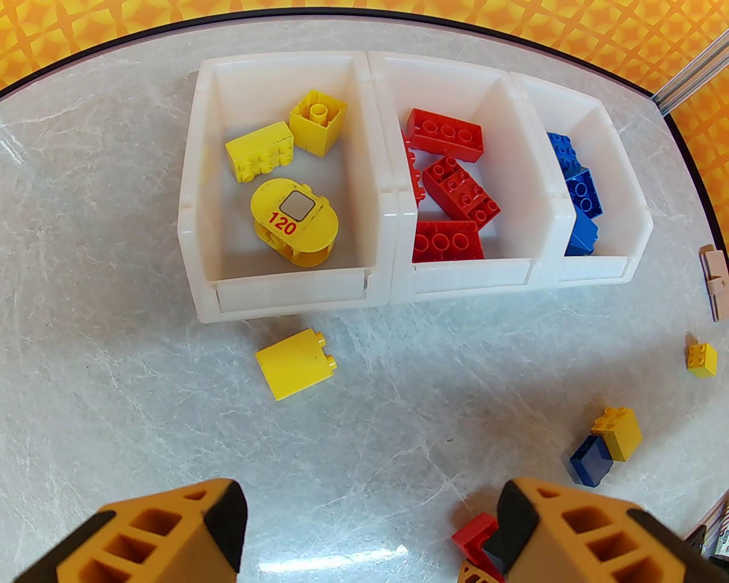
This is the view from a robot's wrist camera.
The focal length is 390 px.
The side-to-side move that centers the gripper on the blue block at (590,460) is 0.206 m right.
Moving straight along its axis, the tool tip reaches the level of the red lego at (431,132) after 0.256 m.
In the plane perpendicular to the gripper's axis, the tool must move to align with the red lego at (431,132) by 0.073 m right and 0.078 m up.
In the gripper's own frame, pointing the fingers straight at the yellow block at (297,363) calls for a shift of 0.028 m left and 0.051 m down.
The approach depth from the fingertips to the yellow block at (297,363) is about 0.126 m.
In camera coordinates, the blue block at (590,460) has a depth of 0.263 m.
